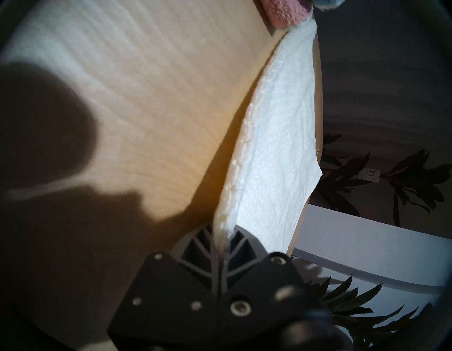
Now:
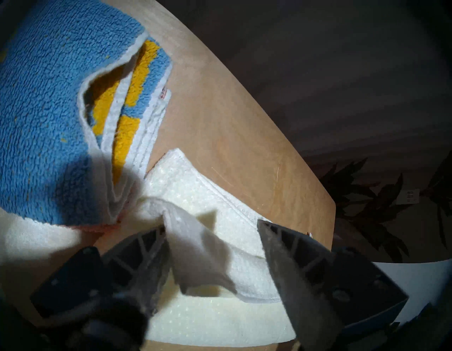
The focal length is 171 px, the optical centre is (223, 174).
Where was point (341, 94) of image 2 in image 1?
[342, 69]
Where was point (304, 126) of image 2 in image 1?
hidden
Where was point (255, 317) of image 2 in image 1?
[293, 193]
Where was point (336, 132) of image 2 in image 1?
[325, 103]
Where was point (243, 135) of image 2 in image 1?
hidden
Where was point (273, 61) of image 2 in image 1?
hidden
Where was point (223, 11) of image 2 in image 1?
out of view
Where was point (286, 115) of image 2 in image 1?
hidden
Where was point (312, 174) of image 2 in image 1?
[322, 113]
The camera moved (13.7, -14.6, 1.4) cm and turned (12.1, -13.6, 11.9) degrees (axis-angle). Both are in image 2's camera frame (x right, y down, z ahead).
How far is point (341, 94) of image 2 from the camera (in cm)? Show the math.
Same point in image 1: (342, 69)
Lens distortion: too large to triangulate
Estimated depth ~ 68.4 cm
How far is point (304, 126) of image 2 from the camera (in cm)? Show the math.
Same point in image 1: hidden, so can't triangulate
Estimated depth ~ 91.3 cm
